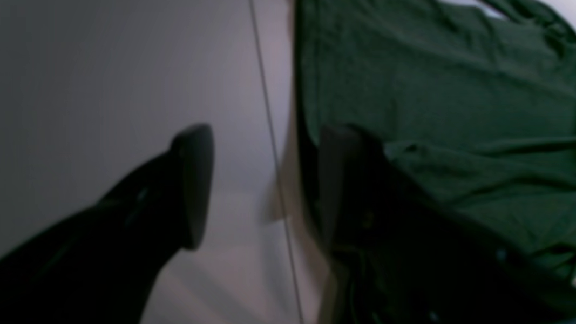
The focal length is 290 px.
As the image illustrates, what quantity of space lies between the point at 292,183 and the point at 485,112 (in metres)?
0.269

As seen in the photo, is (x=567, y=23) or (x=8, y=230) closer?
(x=8, y=230)

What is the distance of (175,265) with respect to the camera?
6.74 inches

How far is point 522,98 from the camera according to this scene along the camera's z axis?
1.292 feet

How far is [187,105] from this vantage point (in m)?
0.205

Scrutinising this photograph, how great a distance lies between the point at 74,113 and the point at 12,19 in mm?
72

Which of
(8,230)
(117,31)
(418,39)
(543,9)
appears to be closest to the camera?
(8,230)

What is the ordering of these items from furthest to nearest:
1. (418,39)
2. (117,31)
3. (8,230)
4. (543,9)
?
(543,9) → (418,39) → (117,31) → (8,230)

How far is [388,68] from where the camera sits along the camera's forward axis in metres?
0.304

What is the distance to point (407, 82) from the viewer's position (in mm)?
310

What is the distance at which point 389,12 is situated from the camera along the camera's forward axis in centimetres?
33.2

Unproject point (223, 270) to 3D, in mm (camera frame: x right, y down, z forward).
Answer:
(-41, 69, 182)

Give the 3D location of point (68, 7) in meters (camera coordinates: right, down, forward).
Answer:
(-0.147, -0.103, 0.190)

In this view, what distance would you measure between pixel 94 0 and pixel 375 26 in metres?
0.255

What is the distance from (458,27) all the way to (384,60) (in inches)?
6.16

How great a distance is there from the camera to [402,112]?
0.293 metres

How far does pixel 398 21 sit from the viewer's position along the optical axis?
13.16 inches

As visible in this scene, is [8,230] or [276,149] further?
[276,149]

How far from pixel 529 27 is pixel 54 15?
60.5cm

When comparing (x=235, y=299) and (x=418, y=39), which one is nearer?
(x=235, y=299)

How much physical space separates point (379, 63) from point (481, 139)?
145 millimetres

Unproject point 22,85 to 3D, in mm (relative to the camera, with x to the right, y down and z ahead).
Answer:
(-157, -46, 166)

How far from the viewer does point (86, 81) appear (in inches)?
7.14
